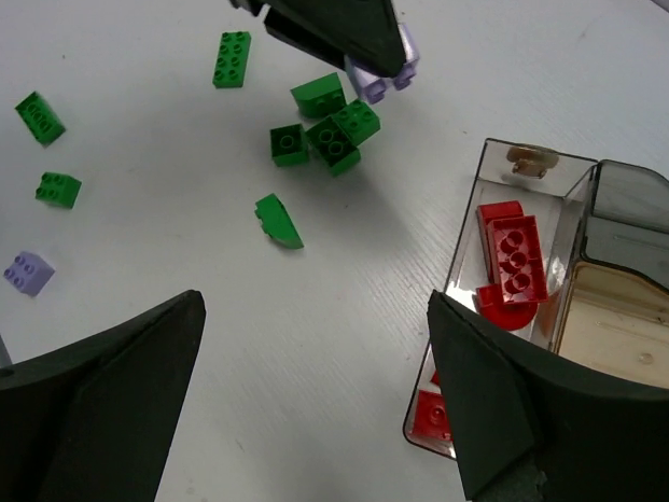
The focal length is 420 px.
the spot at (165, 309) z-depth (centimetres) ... 12.2
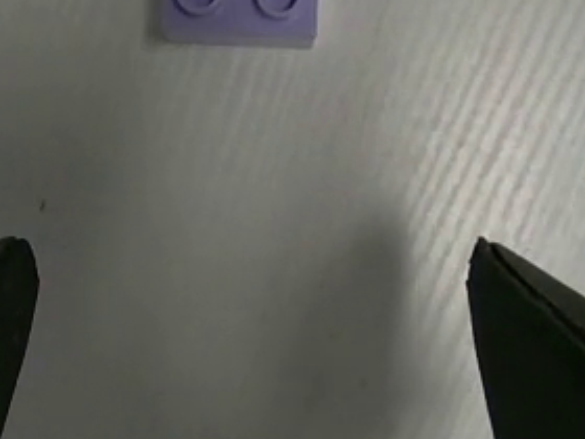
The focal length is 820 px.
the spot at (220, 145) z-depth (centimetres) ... 18.2
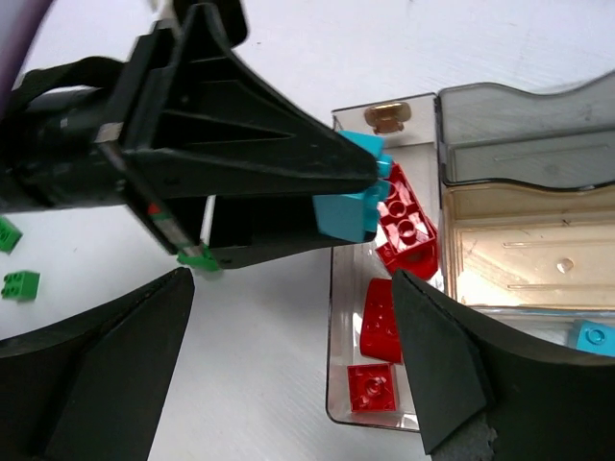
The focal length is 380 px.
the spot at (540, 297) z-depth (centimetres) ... 26.6
